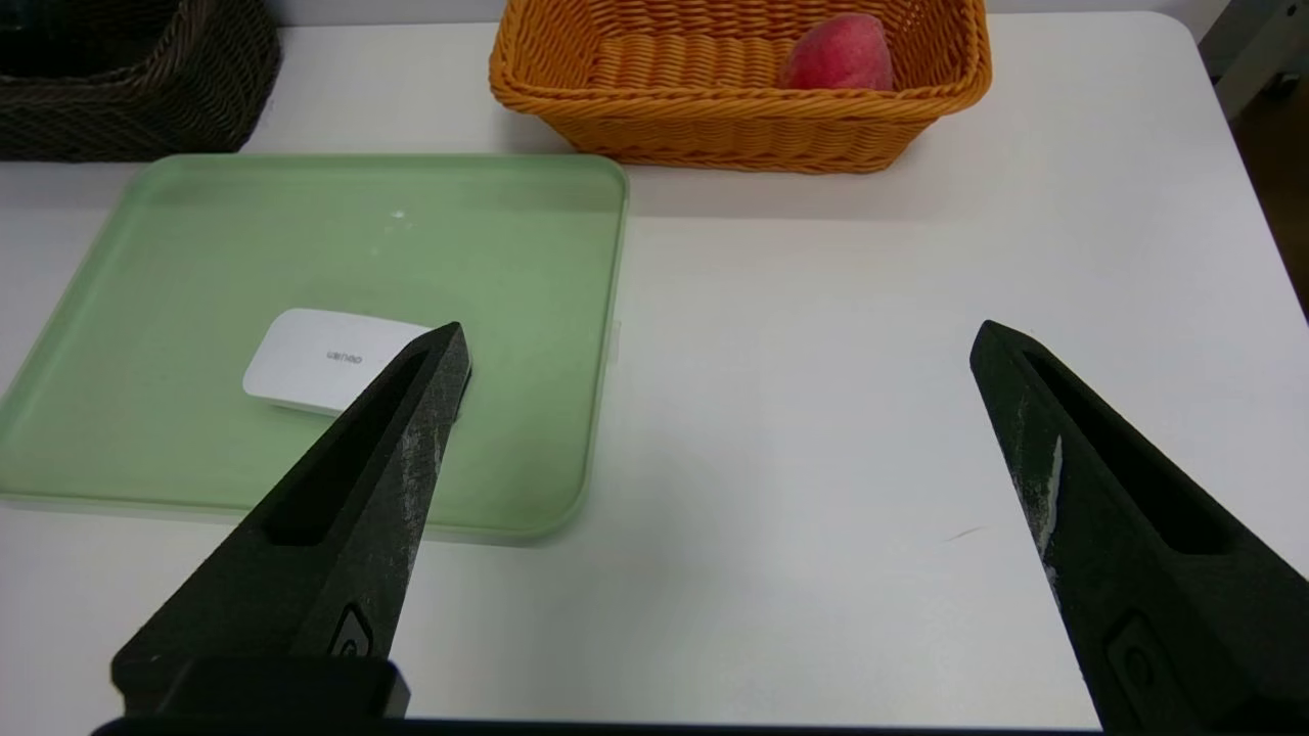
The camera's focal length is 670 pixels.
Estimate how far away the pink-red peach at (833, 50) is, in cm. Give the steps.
True size ≈ 5.7 cm
Endpoints: (793, 50), (890, 51)
Size in pixels = √((890 − 793)² + (51 − 50)²) = 97 px
Distance from the camera = focal length × true size ÷ size in pixels = 670 × 5.7 ÷ 97 = 39.4 cm
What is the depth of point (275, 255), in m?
0.461
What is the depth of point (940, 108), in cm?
35.9
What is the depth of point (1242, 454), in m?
0.345
